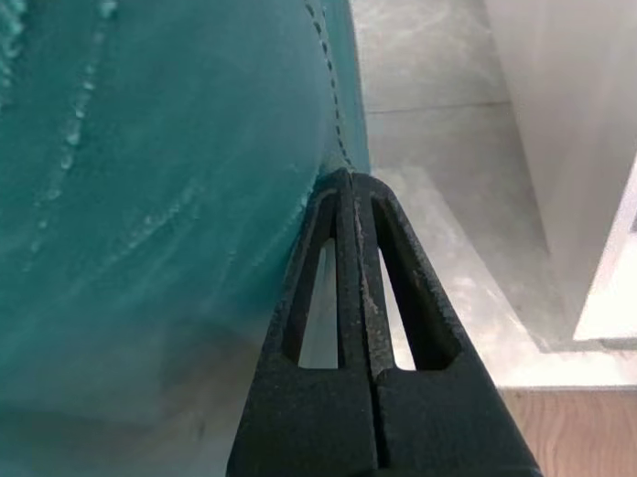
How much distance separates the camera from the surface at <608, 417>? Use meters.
About 0.760 metres

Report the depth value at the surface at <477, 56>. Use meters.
About 1.236 metres

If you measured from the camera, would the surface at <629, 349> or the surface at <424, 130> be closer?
The surface at <629, 349>

